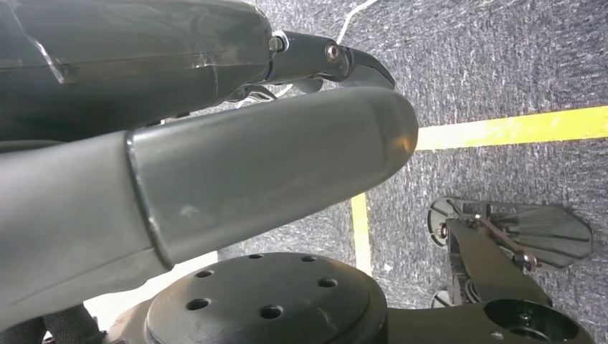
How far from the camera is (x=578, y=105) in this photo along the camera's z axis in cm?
42.3

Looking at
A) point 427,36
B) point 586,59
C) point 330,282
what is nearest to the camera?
point 330,282

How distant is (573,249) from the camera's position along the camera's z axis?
42.8 centimetres

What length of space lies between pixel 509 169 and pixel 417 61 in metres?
0.249

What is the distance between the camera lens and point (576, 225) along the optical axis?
42.6cm

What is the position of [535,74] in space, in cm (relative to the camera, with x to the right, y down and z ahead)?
(34.2, -14.1, 45.3)

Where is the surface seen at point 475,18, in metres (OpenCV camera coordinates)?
(0.279, -0.247, 0.502)

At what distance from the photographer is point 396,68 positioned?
1.996 feet

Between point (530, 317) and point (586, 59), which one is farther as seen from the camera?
point (586, 59)

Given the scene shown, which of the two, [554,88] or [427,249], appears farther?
[427,249]

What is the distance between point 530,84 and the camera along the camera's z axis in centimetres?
45.8

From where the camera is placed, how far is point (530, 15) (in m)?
0.451

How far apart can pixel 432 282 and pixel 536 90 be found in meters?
0.380

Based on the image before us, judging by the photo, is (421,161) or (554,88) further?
(421,161)

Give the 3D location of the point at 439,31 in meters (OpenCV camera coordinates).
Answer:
(0.240, -0.244, 0.544)

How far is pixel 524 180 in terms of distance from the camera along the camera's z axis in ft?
1.553

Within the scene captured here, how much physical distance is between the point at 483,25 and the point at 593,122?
0.213 metres

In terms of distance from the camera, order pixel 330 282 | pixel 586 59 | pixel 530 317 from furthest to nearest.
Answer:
pixel 586 59 → pixel 530 317 → pixel 330 282

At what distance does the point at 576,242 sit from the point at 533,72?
25.0 cm

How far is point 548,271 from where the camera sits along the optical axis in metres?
0.457

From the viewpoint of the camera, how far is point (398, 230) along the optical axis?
0.646 m

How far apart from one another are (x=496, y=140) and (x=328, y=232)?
44.0 centimetres

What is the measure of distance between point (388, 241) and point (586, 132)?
380 mm
